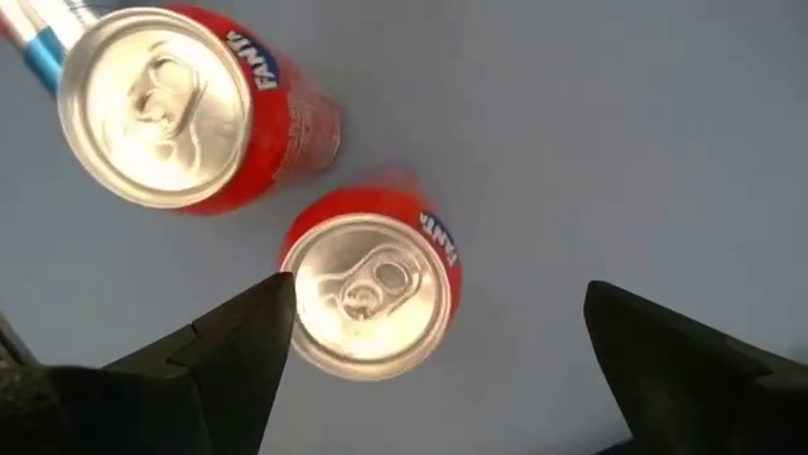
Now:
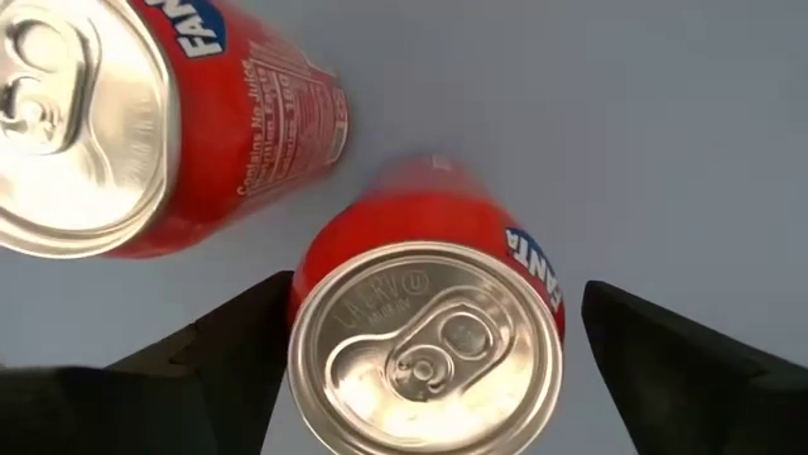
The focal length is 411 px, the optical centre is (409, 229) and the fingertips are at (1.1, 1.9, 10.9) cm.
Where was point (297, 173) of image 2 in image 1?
[307, 169]
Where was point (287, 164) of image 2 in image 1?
[301, 162]
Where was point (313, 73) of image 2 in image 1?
[322, 101]
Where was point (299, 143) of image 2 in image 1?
[309, 148]
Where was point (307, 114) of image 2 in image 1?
[316, 129]
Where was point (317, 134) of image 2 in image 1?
[320, 143]
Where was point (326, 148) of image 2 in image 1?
[324, 154]
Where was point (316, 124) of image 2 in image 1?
[320, 136]
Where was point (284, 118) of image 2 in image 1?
[305, 130]
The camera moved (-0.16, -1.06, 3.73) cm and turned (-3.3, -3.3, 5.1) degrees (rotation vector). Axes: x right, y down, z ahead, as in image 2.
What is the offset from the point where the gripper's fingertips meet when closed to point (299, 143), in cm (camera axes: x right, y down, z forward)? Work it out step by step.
In image 1: (309, 148)
Lens distortion: small
Corrected for the turn = (309, 148) rotated by (3.3, 3.3, -5.1) degrees = (325, 133)
Disparity in x = 325 - 299 = 26 px
Pixels from centre = 325 - 409 = -84 px
Depth = (focal length × move right - pixels from centre × move ahead) / disparity = (411 × (-0.16) - (-84) × 3.73) / 26 = (-65.76 - (-313.32)) / 26 = 247.56 / 26 = 9.5 cm
Right of the camera = (x - centre x) × depth / focal length = (299 - 409) × 9.5 / 411 = -2.5 cm
Down from the camera = (y - centre y) × depth / focal length = (143 - 229) × 9.5 / 411 = -2.0 cm
Offset = (right, down, depth) - fingertips = (-2.5, -2.0, 9.5) - (1.1, 1.9, 10.9) = (-3.6, -3.9, -1.4) cm
Between the fingers? no
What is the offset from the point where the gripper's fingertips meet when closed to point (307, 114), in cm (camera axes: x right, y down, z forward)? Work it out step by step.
In image 1: (316, 129)
Lens distortion: small
Corrected for the turn = (316, 129) rotated by (3.3, 3.3, -5.1) degrees = (330, 113)
Disparity in x = 330 - 307 = 23 px
Pixels from centre = 330 - 409 = -79 px
Depth = (focal length × move right - pixels from centre × move ahead) / disparity = (411 × (-0.16) - (-79) × 3.73) / 23 = (-65.76 - (-294.67)) / 23 = 228.91 / 23 = 10.0 cm
Right of the camera = (x - centre x) × depth / focal length = (307 - 409) × 10.0 / 411 = -2.5 cm
Down from the camera = (y - centre y) × depth / focal length = (114 - 229) × 10.0 / 411 = -2.8 cm
Offset = (right, down, depth) - fingertips = (-2.5, -2.8, 10.0) - (1.1, 1.9, 10.9) = (-3.6, -4.7, -0.9) cm
Between the fingers? no
